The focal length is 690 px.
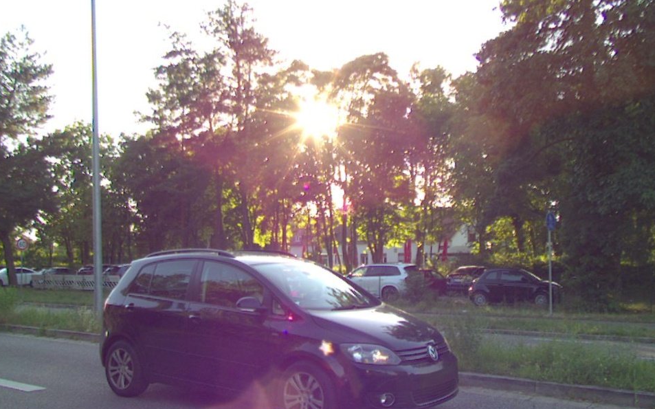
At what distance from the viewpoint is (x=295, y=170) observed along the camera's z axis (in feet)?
145

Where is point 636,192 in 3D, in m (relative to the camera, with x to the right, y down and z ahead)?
(8.42, -0.30, 19.37)

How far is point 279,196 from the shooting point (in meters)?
44.2

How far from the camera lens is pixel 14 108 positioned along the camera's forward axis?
123ft

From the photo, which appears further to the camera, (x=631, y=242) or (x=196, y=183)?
(x=196, y=183)

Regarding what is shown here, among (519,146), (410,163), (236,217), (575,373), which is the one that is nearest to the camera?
(575,373)

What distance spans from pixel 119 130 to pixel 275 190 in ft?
59.5

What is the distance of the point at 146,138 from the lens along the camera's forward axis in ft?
188

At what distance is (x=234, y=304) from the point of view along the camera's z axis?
7.49 m

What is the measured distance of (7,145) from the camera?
4010cm

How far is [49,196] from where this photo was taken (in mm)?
37396

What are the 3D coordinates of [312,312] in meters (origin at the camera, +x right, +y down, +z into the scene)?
(-0.14, 0.95, 6.11)

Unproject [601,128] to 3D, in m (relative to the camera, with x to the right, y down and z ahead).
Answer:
(8.13, -2.18, 21.14)

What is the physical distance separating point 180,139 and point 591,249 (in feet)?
116

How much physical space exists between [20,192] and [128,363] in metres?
33.3

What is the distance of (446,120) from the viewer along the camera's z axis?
47964 mm

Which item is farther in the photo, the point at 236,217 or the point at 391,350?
the point at 236,217

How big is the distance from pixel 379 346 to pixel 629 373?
3400 millimetres

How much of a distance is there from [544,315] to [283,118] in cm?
2784

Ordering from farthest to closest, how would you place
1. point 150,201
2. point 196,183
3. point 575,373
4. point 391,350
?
1. point 150,201
2. point 196,183
3. point 575,373
4. point 391,350

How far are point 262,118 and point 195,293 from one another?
40.6 metres

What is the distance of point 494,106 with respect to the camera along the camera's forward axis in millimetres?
21465
